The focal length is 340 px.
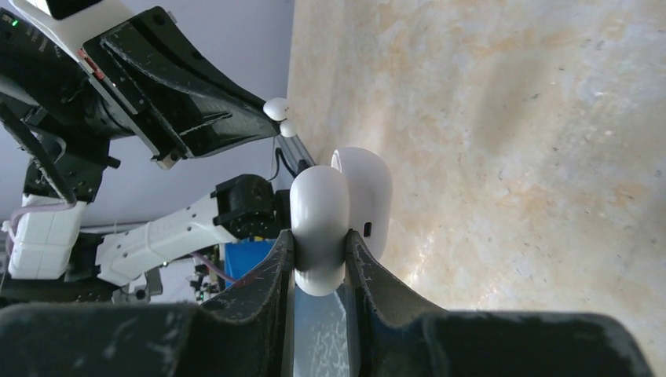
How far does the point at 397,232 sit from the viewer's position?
34.8 cm

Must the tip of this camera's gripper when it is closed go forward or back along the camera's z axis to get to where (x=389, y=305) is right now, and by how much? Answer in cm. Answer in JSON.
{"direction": "back", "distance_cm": 7.5}

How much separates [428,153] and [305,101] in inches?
13.27

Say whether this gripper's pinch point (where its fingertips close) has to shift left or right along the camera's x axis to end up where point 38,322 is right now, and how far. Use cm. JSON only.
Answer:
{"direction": "left", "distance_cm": 2.5}

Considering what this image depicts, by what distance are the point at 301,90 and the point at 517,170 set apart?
1.465 ft

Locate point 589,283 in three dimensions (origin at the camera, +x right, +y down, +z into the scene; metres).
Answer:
(0.136, 0.049, 0.178)

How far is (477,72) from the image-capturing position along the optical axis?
236 mm

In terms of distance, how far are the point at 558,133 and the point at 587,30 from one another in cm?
5.3

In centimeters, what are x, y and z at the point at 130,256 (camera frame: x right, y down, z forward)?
(-28.1, 9.1, 46.8)

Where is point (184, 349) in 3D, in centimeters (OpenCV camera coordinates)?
(-1.7, 1.8, 3.9)

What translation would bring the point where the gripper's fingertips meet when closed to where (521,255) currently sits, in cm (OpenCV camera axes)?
(12.5, 2.1, 6.7)

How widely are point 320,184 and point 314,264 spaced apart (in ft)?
0.11

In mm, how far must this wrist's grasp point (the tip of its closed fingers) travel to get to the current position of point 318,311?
477

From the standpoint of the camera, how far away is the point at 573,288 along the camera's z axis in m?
0.19

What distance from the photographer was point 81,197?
339 mm

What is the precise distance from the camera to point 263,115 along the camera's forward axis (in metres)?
0.23

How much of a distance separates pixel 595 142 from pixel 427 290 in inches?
7.38

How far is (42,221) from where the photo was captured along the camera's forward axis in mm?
371

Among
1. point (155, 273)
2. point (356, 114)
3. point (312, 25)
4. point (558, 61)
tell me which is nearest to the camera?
point (558, 61)

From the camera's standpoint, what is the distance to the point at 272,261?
0.346 ft

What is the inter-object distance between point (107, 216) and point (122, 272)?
1.105ft

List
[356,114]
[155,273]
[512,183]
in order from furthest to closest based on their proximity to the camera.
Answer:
[155,273] > [356,114] > [512,183]

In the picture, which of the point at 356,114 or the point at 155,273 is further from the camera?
the point at 155,273

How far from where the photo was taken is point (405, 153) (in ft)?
1.06

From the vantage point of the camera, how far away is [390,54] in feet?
1.10

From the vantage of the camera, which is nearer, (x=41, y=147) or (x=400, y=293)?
(x=400, y=293)

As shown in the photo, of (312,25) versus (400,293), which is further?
(312,25)
